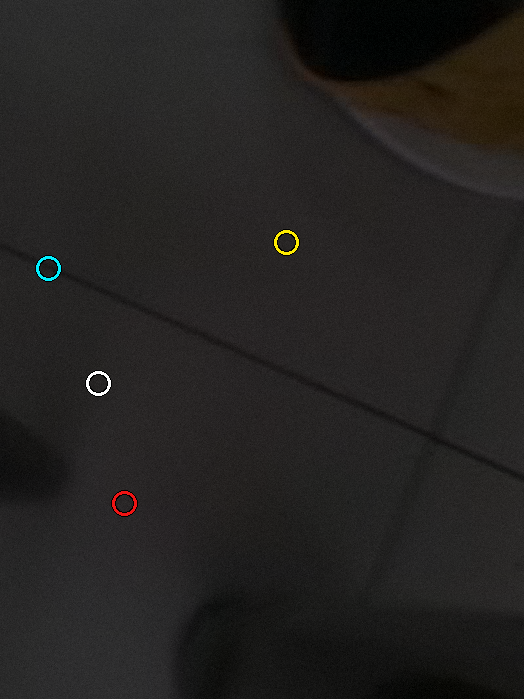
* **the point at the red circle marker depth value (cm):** 58.7
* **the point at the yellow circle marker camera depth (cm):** 63.1
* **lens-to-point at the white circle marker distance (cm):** 59.9
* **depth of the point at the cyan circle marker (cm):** 61.2
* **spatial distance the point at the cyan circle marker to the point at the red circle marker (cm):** 14.1
